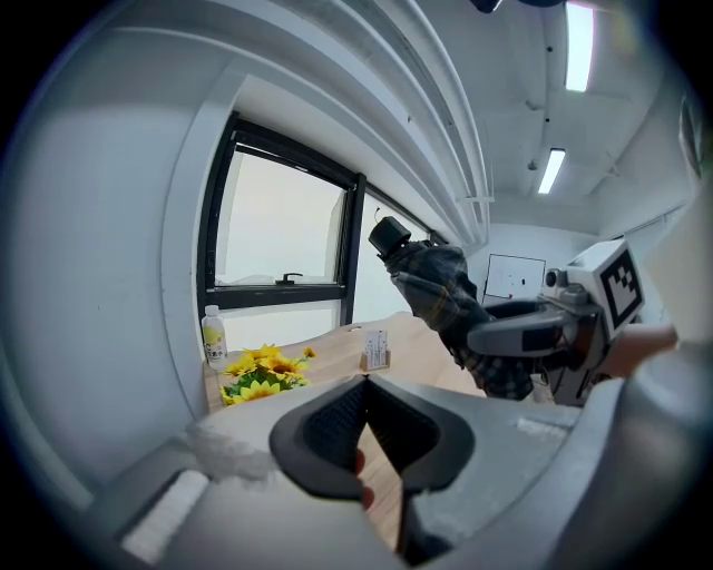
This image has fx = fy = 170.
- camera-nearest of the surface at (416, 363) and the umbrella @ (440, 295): the umbrella @ (440, 295)
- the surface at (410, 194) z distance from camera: 130 cm
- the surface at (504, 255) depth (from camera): 273 cm
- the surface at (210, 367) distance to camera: 39 cm
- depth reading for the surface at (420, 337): 83 cm
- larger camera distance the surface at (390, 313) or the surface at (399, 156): the surface at (390, 313)
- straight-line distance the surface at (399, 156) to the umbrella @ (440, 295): 131 cm
